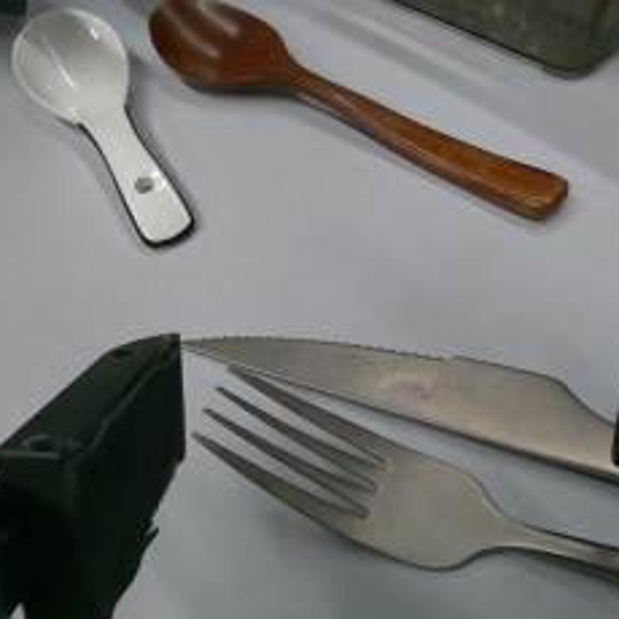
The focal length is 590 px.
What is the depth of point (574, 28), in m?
0.193
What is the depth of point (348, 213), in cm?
17.9
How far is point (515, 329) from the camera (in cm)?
14.7
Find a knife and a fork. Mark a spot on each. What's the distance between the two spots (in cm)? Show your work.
Knife: at (507, 407), depth: about 13.4 cm
Fork: at (418, 512), depth: about 12.3 cm
Difference in the image plane: about 3.0 cm
Depth difference = 13.4 - 12.3 = 1.1 cm
Distance = sqrt(difference in the image plane^2 + depth difference^2) = sqrt(3.0^2 + 1.1^2) = 3.2 cm
